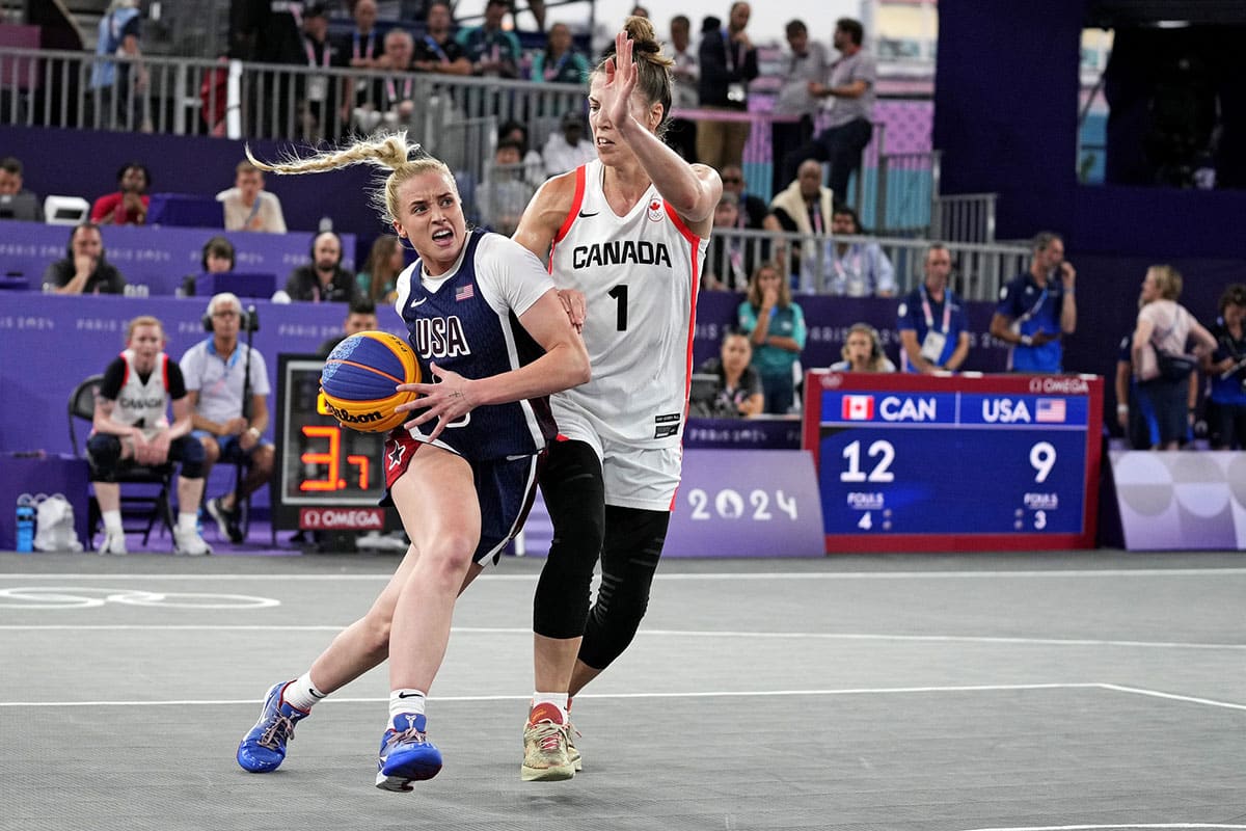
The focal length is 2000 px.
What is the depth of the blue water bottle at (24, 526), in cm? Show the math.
Edges: (26, 493), (25, 552)
True size ≈ 38.4 cm
Size in pixels = sqrt((26 - 25)^2 + (552 - 493)^2) = 59 px
Depth = focal length * true size / size in pixels = 2000 * 38.4 / 59 = 1301.7 cm
